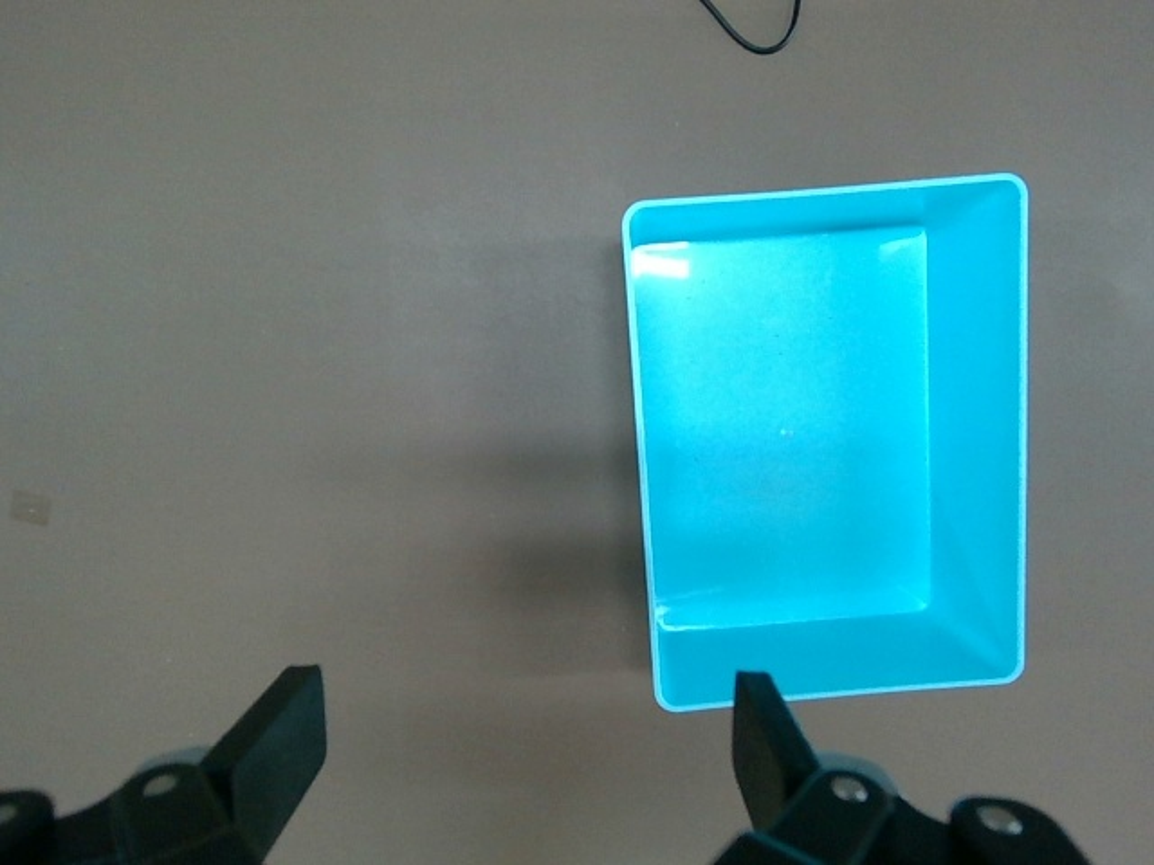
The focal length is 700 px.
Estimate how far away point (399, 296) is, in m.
0.512
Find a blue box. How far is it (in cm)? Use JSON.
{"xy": [826, 337], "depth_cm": 51.9}
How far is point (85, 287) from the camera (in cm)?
50.9
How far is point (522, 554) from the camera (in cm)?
53.5
